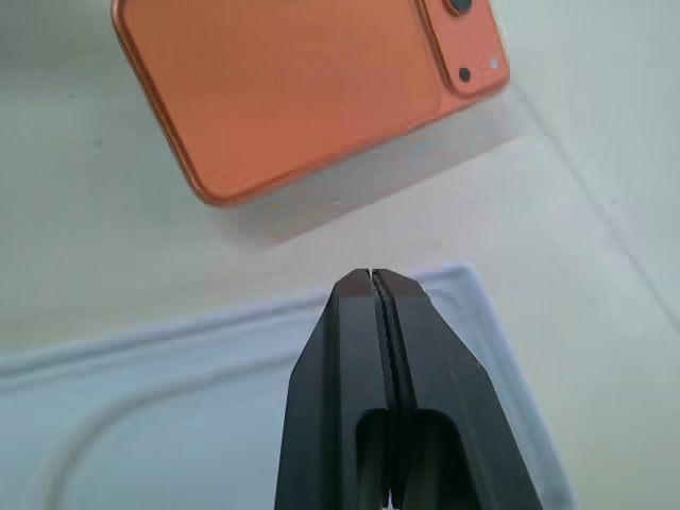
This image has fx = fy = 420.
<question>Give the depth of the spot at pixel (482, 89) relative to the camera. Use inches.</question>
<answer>7.3 inches</answer>
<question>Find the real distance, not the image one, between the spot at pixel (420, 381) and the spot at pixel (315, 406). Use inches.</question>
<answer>0.6 inches</answer>
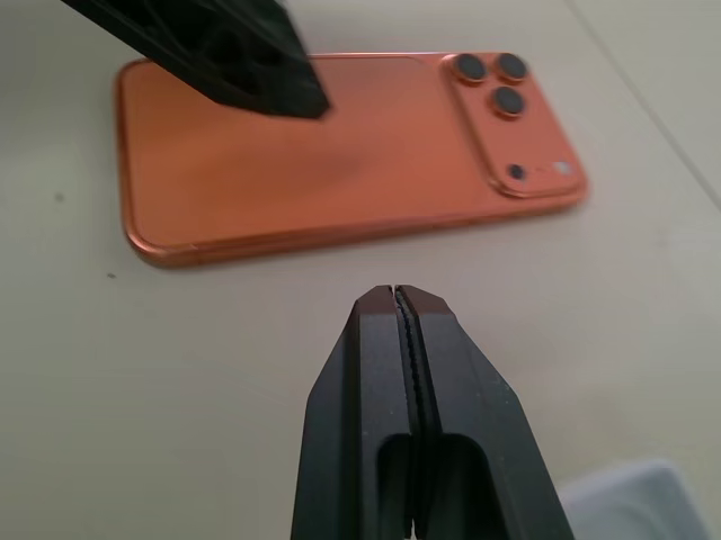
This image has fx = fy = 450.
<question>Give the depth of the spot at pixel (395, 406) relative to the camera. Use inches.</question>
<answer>2.4 inches</answer>
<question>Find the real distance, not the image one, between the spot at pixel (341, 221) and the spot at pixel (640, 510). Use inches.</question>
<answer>4.7 inches</answer>
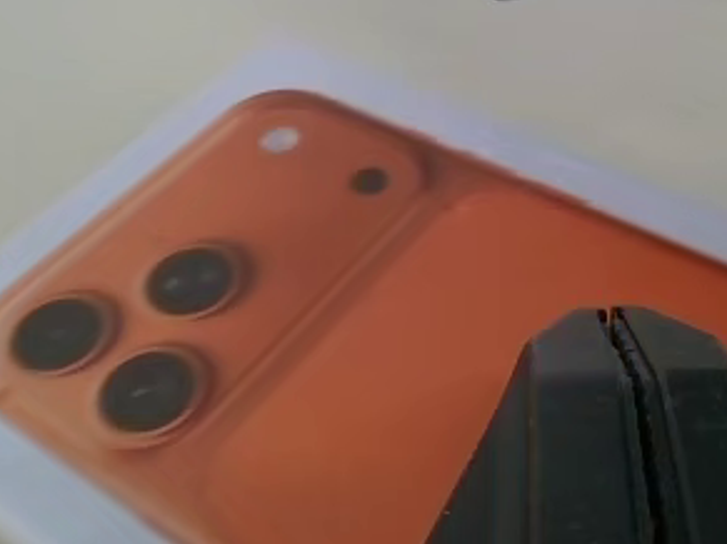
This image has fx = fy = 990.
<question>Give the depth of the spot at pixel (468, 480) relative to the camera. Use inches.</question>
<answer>2.9 inches</answer>
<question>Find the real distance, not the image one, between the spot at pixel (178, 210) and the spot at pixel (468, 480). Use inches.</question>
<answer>5.8 inches</answer>
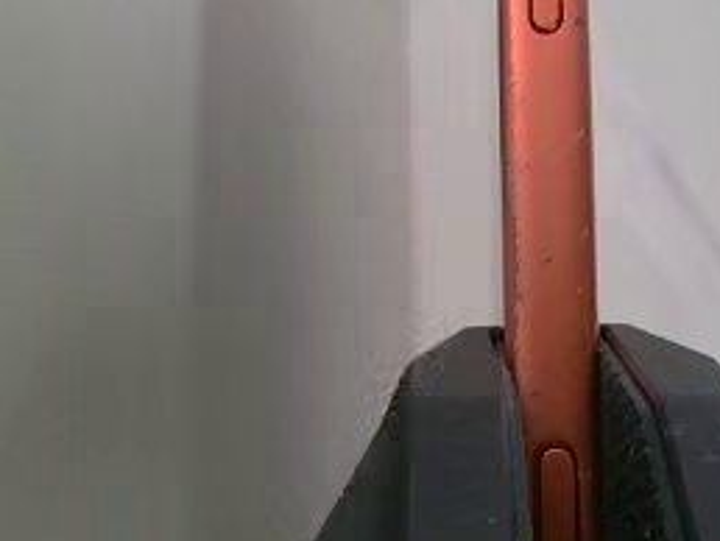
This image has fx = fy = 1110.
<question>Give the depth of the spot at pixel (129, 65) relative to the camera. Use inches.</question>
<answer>6.0 inches</answer>
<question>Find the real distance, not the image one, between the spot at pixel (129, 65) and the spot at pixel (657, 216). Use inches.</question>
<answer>8.8 inches</answer>
